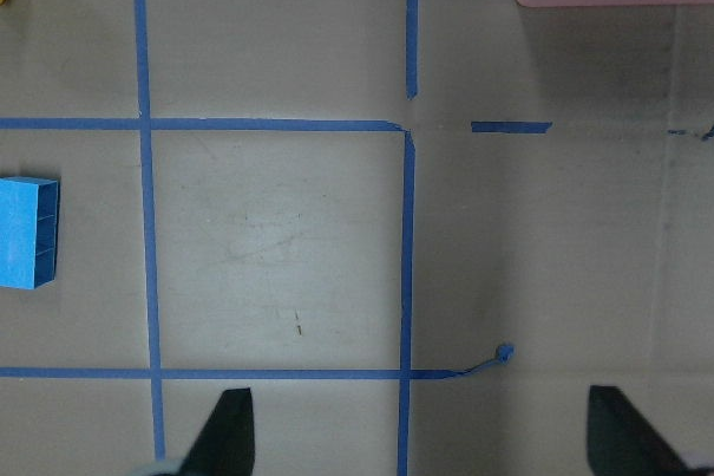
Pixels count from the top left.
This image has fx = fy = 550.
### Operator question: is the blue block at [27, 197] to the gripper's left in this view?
yes

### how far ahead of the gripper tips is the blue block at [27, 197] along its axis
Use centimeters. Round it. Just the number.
31

